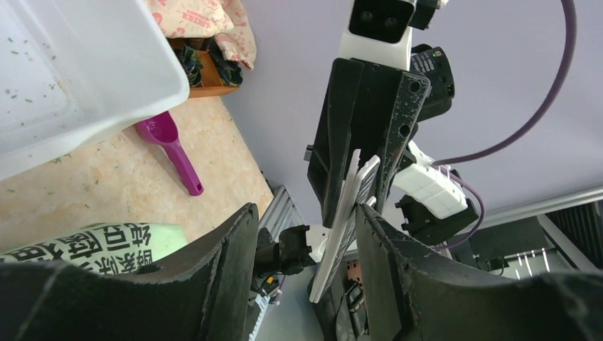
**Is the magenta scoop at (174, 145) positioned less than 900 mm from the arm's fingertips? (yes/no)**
Yes.

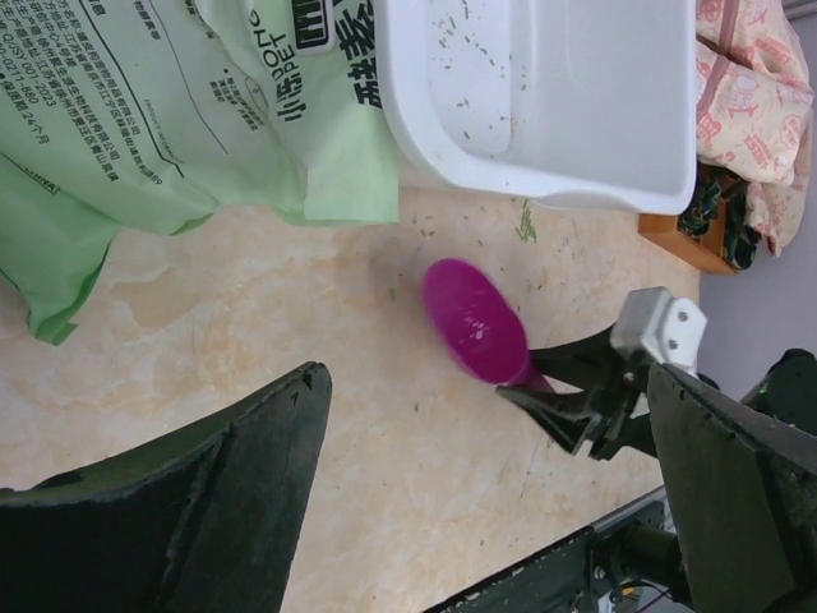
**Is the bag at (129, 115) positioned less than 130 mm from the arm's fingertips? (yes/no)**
No.

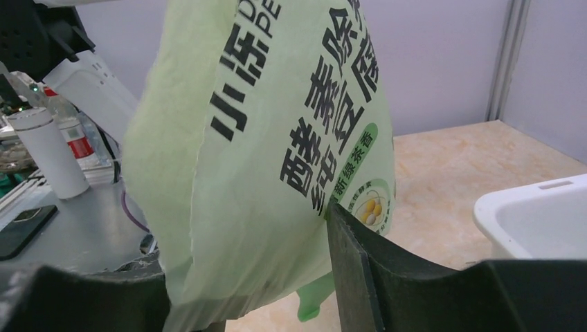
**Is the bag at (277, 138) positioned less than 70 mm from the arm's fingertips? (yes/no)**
Yes.

